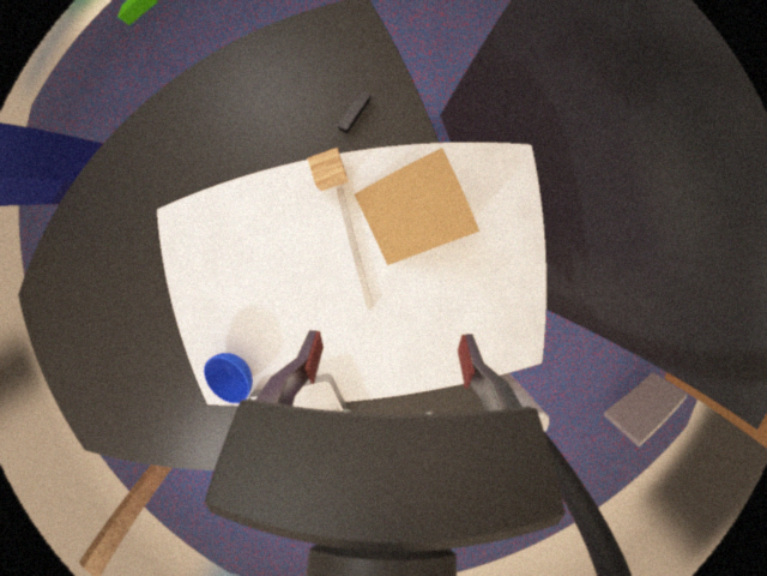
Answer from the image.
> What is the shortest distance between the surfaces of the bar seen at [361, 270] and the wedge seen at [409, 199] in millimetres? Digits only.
13
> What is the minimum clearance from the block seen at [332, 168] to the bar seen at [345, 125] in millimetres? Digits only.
36
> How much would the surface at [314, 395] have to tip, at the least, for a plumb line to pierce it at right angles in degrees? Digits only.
0
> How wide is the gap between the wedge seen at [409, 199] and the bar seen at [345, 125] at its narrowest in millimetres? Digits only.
87
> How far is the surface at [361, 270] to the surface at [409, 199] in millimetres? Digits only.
115
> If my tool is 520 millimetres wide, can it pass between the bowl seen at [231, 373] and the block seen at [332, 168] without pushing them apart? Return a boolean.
False
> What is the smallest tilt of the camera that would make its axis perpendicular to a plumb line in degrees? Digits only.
79
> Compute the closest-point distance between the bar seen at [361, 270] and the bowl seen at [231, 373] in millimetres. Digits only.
212
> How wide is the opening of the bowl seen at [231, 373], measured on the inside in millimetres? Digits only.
82
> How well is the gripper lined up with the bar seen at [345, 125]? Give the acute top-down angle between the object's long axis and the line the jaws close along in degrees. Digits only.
62
